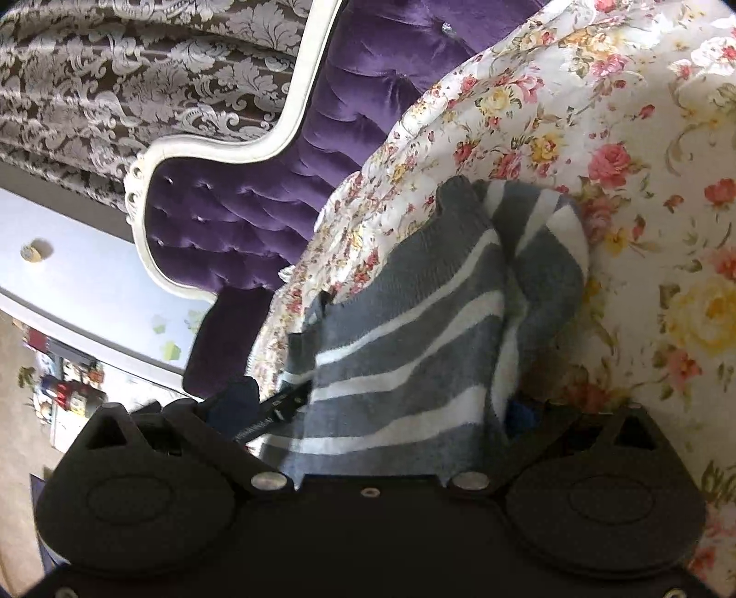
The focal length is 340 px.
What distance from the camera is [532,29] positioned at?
0.195 metres

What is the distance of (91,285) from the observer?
0.869 metres

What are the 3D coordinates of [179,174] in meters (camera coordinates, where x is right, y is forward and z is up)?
(-0.463, 0.691, 0.304)

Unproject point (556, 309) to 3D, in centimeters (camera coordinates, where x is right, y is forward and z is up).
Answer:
(6.8, 11.5, -0.3)

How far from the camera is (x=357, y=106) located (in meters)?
0.400

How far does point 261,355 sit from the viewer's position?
2.452 feet

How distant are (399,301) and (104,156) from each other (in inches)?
40.56

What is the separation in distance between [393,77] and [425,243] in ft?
0.891

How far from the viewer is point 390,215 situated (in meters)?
0.328

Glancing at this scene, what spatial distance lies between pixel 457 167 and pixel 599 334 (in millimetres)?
185

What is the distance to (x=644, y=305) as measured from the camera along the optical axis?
0.298ft

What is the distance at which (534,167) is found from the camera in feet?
0.541

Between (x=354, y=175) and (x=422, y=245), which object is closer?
(x=422, y=245)

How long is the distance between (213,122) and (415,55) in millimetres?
442

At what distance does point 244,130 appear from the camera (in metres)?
0.583

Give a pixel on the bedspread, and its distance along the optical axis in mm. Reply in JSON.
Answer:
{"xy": [620, 137], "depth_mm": 113}

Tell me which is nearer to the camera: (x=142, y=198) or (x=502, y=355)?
(x=502, y=355)

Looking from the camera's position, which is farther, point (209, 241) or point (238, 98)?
point (209, 241)
